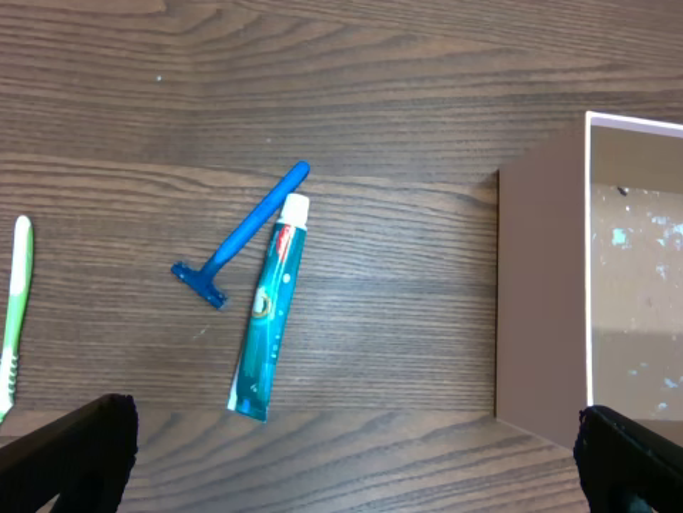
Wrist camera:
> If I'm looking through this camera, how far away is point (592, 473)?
It's roughly 87 millimetres from the lens.
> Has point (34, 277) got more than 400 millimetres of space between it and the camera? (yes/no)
no
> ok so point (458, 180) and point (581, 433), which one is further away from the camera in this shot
Farther: point (458, 180)
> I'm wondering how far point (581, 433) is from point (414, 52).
Around 325 millimetres.
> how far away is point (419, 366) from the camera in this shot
Approximately 320 millimetres.
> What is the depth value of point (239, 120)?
That's 325 millimetres.
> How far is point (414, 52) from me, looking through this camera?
354 millimetres or so.
